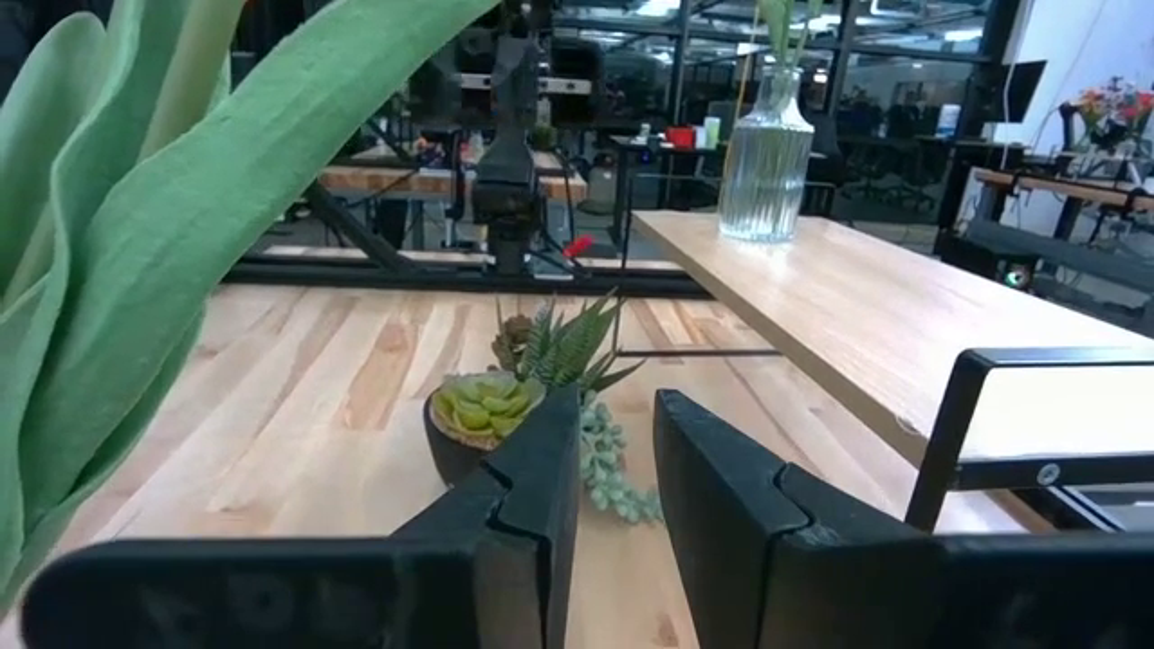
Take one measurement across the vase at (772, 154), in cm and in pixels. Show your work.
Actual size ~ 5.7 cm
Edges: (730, 147), (806, 160)
Apparent size = sqrt((806 - 730)**2 + (160 - 147)**2) = 77 px
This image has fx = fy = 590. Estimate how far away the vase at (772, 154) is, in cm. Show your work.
Depth = focal length * actual size / apparent size = 590 * 5.7 / 77 = 43.7 cm
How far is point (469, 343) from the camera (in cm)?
59.8
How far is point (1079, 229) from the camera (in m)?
3.207
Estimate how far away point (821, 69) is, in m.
3.915
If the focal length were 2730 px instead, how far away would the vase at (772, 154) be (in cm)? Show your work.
Depth = focal length * actual size / apparent size = 2730 * 5.7 / 77 = 202.1 cm
